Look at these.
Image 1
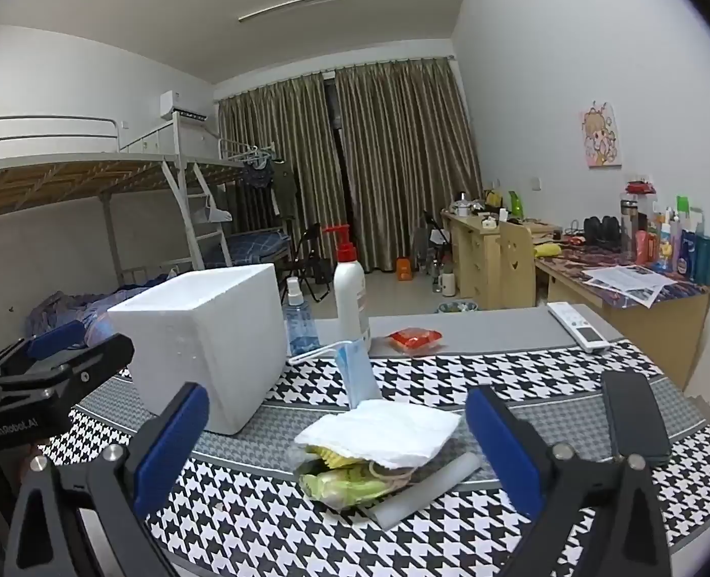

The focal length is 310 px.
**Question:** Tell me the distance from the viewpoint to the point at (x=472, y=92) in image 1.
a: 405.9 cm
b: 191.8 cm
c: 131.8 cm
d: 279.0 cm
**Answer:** d

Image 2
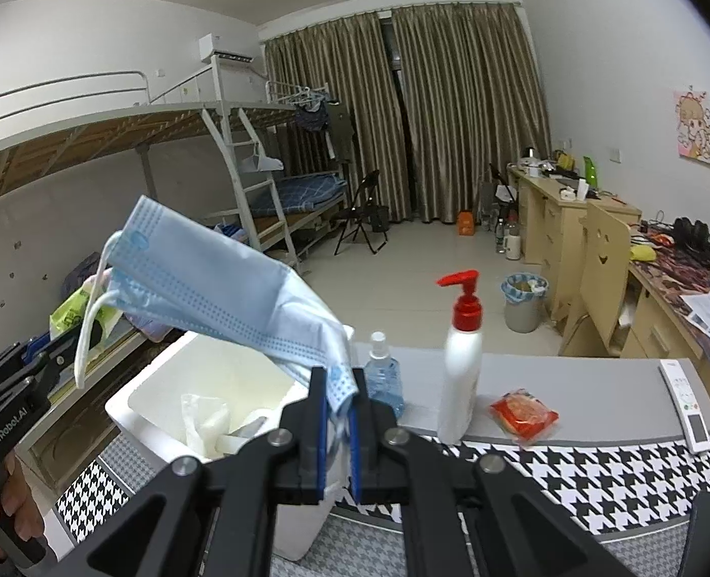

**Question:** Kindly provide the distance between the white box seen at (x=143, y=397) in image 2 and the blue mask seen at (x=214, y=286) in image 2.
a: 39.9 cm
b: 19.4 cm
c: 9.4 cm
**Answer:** b

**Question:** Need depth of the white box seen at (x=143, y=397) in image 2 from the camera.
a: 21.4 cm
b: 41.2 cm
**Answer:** a

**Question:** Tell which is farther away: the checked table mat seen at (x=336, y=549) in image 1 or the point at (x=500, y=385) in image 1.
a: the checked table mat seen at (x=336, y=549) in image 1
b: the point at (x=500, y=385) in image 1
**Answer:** b

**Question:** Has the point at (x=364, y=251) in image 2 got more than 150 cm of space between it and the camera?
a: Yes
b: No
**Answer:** a

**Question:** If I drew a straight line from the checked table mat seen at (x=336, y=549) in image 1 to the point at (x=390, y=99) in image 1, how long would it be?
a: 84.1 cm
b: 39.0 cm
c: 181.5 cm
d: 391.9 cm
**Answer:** d

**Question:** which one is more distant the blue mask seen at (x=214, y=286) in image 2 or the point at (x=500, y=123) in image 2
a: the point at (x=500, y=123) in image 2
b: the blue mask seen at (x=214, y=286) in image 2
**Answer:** a

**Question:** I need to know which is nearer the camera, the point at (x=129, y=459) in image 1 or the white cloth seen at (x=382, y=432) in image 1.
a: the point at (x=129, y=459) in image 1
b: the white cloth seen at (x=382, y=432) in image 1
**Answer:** a

